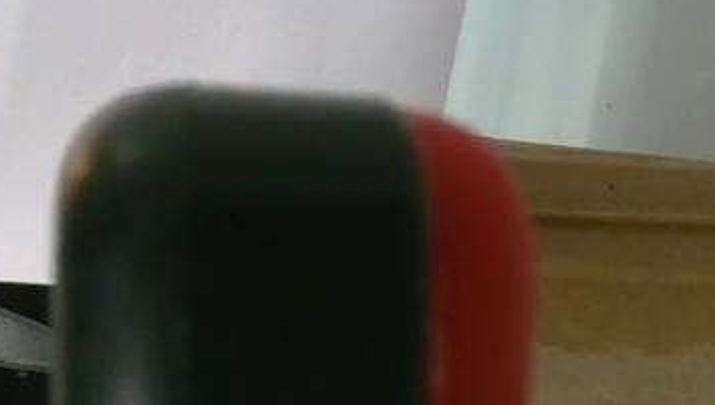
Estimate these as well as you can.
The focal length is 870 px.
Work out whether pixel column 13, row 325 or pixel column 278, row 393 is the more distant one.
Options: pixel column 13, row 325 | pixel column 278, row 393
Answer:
pixel column 13, row 325
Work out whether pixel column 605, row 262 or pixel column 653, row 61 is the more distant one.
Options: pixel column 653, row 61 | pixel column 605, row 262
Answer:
pixel column 653, row 61
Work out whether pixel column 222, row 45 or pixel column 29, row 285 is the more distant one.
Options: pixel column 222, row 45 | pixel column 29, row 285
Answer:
pixel column 222, row 45
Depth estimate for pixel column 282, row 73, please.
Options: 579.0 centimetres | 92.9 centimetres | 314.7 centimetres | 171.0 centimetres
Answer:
92.9 centimetres
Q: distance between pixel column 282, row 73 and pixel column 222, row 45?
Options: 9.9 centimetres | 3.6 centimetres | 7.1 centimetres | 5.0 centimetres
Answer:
7.1 centimetres
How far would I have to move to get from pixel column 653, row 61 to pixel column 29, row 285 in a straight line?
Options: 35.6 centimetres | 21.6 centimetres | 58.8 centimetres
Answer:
35.6 centimetres
